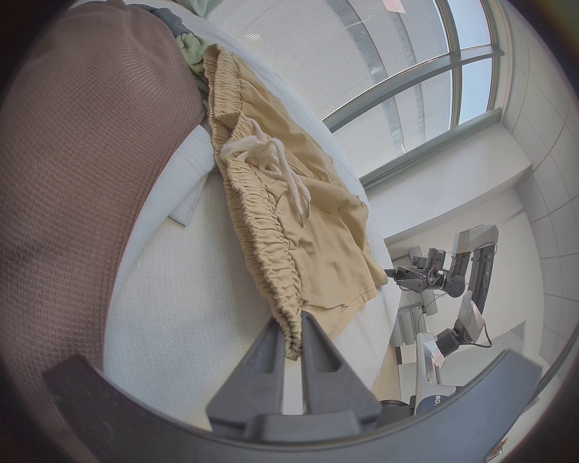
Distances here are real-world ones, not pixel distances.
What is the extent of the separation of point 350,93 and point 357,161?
0.834 metres

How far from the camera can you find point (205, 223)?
0.097m

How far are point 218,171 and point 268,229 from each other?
0.078 metres

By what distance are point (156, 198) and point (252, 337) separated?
101mm

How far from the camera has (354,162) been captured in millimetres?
1741

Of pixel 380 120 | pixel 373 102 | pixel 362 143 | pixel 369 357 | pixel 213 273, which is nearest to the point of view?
pixel 213 273

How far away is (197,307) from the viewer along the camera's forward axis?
0.072 meters

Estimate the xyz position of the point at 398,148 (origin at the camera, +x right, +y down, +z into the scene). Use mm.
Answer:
(1366, -1043, 1554)

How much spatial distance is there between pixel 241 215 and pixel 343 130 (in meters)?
1.655

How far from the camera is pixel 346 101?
1.106 meters

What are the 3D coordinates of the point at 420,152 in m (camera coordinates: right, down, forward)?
(1.617, -0.978, 1.434)

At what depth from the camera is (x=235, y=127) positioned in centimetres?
10.4

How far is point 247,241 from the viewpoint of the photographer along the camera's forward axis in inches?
3.59

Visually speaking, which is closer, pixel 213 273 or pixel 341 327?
pixel 213 273

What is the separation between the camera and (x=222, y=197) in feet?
0.387

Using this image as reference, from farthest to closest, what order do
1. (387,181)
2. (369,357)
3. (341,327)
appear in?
1. (387,181)
2. (369,357)
3. (341,327)

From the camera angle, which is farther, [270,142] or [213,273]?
[270,142]

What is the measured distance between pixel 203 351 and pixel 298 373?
3.27 inches

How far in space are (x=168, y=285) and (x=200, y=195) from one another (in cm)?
6.4

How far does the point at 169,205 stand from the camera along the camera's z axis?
7.5 cm

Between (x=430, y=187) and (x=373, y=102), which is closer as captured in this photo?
(x=373, y=102)

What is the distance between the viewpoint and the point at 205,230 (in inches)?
3.73

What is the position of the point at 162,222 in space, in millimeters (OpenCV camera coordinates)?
(-69, -5, 70)
